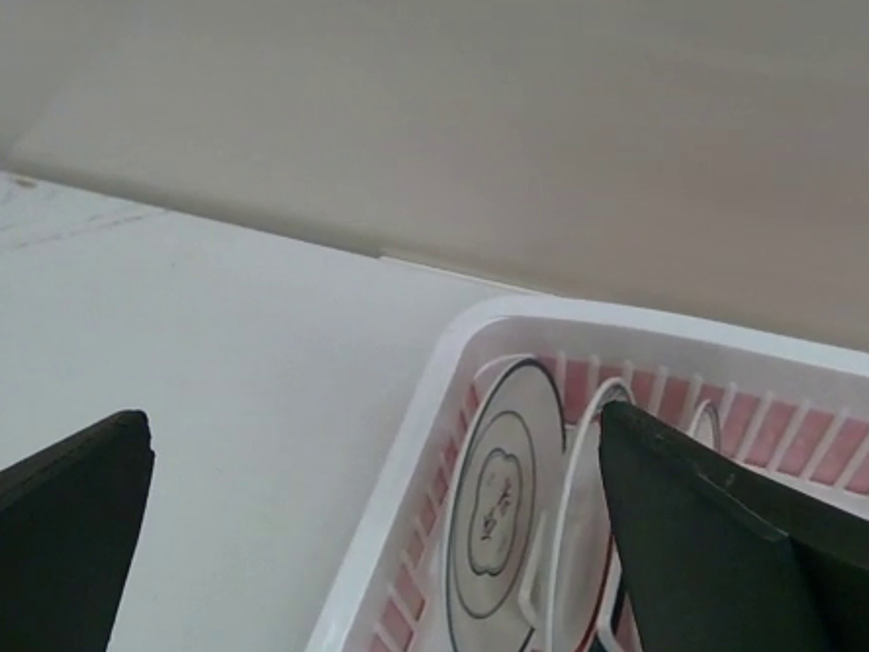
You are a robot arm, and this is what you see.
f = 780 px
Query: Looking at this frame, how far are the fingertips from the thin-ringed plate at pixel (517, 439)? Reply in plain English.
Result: Around 12.7 inches, I'd say.
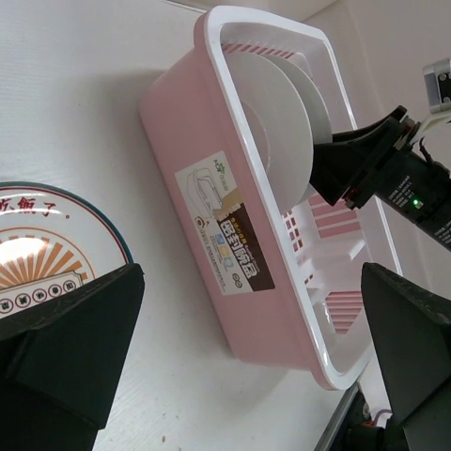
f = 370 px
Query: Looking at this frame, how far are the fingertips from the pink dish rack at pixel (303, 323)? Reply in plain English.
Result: Around 8.8 inches, I'd say.
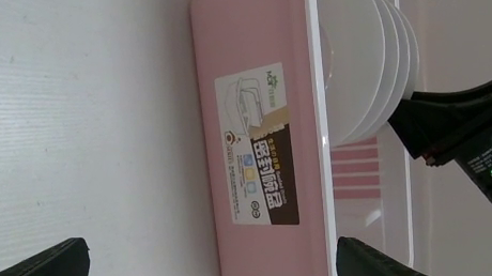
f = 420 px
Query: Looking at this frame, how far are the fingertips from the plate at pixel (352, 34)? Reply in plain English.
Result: Around 11.4 inches, I'd say.
